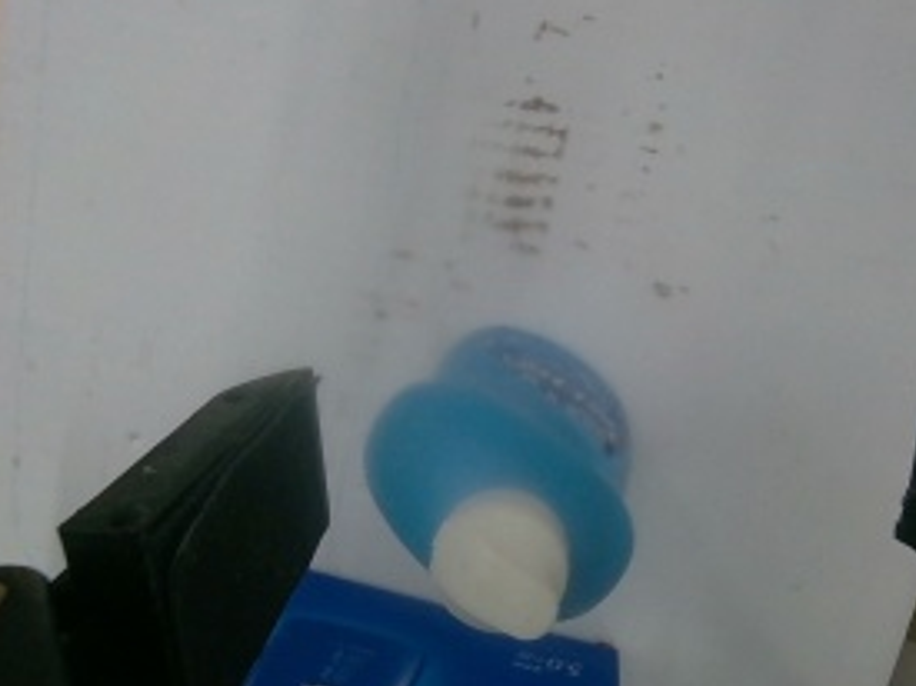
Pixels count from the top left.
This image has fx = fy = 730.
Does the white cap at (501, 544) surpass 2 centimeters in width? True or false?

True.

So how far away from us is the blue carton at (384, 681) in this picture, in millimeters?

About 306 millimeters.

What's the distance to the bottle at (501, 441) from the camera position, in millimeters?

About 197 millimeters.

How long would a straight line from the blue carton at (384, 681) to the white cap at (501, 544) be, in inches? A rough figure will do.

About 7 inches.

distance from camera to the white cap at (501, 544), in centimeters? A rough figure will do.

About 17 centimeters.

